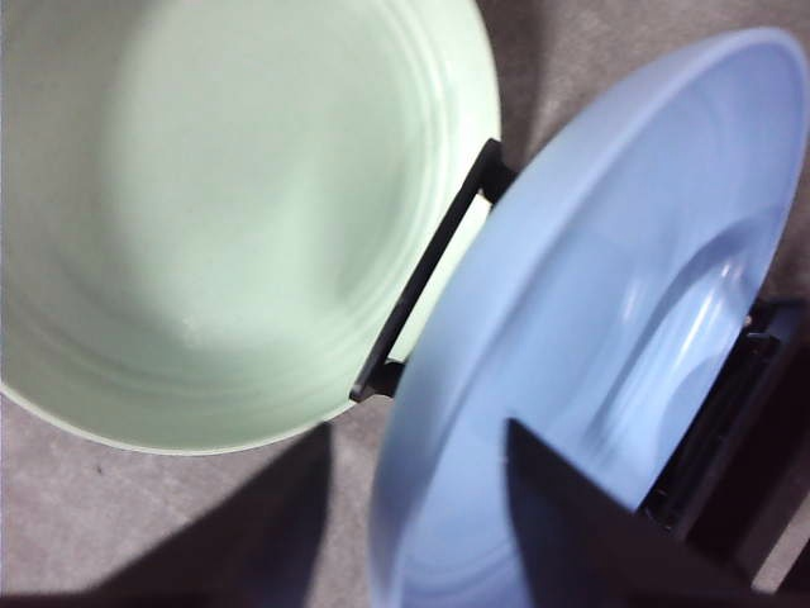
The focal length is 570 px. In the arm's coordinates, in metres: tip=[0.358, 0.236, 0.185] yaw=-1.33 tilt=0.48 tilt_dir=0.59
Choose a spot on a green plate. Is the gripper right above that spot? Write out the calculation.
Green plate: at (234, 171)
Spot straight below the gripper: (419, 439)
Error right in the image ≈ -0.077 m
Error up in the image ≈ 0.081 m
Image right, in the arm's axes = (cos(yaw), sin(yaw)) = (cos(-1.33), sin(-1.33)) = (0.238, -0.971)
Image up, in the arm's axes = (-sin(yaw), cos(yaw)) = (0.971, 0.238)
Move = error right × image right + error up × image up = -0.077 × (0.238, -0.971) + 0.081 × (0.971, 0.238) = (0.060, 0.094) m
New position = tip + move = (0.358, 0.236) + (0.060, 0.094) = (0.418, 0.330) m
Length of the move = √(0.060² + 0.094²) = 0.112 m
Lined up (within 0.02 m)? 0.112 ≥ 0.02, so no
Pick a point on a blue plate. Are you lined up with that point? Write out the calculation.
Blue plate: at (586, 322)
Spot straight below the gripper: (419, 439)
Error right in the image ≈ 0.042 m
Error up in the image ≈ 0.028 m
Image right, in the arm's axes = (cos(yaw), sin(yaw)) = (cos(-1.33), sin(-1.33)) = (0.238, -0.971)
Image up, in the arm's axes = (-sin(yaw), cos(yaw)) = (0.971, 0.238)
Move = error right × image right + error up × image up = 0.042 × (0.238, -0.971) + 0.028 × (0.971, 0.238) = (0.037, -0.034) m
New position = tip + move = (0.358, 0.236) + (0.037, -0.034) = (0.395, 0.202) m
Length of the move = √(0.037² + (-0.034)²) = 0.050 m
Lined up (within 0.02 m)? 0.050 ≥ 0.02, so no
